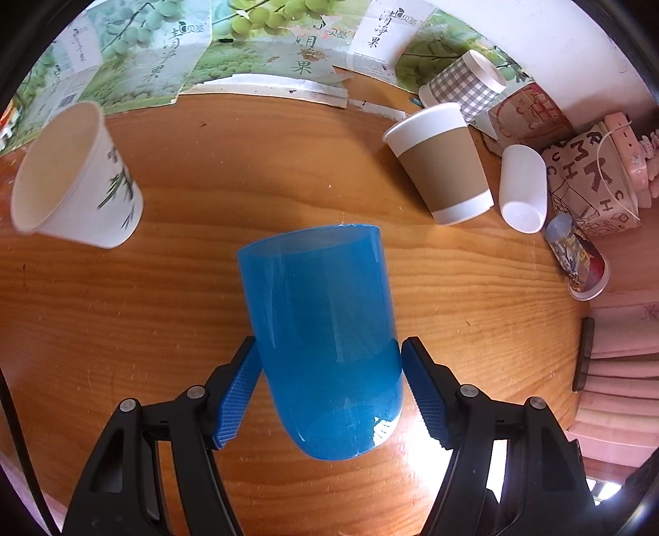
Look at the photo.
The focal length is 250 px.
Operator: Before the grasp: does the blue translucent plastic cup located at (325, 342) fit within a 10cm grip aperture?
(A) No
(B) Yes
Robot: (B) Yes
